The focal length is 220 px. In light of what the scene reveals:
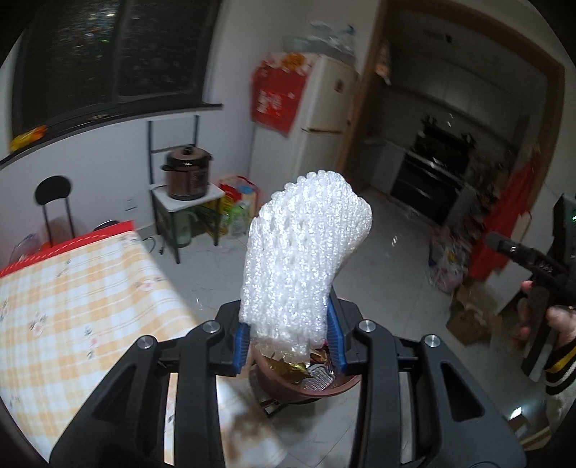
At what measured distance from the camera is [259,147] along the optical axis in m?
1.576

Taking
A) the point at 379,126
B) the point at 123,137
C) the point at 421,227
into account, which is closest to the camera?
the point at 123,137

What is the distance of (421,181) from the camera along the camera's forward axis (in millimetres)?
2539

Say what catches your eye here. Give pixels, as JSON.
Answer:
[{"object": "white foam net sleeve", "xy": [306, 252]}, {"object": "orange checked cloth", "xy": [72, 310]}, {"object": "brown trash bin", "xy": [310, 387]}]

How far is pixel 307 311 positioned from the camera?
0.091 m

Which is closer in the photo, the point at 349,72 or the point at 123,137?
the point at 123,137

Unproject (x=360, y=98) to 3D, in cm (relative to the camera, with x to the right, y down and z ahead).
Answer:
(53.6, -98.5, 138.9)

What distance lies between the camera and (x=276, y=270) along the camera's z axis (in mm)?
97

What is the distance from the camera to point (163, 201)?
1117 millimetres

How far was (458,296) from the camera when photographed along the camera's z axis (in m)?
1.268

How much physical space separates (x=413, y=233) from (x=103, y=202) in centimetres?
294.4

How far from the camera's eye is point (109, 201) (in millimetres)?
1074

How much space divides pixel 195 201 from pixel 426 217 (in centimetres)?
283.1

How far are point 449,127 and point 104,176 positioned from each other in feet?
12.612

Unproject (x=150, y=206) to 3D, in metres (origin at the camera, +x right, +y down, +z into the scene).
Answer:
(-0.981, -0.176, 1.359)

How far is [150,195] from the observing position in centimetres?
131.8

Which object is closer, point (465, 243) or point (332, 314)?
point (332, 314)

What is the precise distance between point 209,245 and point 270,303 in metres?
1.550
